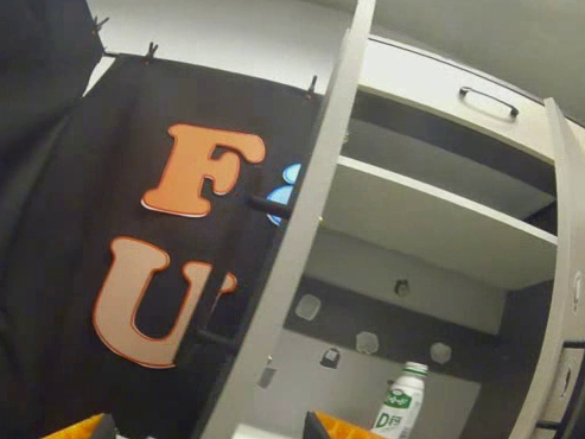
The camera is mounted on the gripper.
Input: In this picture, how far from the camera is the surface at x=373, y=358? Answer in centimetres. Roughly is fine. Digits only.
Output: 67
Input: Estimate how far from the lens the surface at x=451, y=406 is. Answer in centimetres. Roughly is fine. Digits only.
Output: 64
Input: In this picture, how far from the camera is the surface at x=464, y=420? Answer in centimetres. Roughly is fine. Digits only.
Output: 63
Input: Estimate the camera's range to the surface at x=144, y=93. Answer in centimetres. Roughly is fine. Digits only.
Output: 103
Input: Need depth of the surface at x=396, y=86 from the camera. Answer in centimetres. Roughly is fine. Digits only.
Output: 57
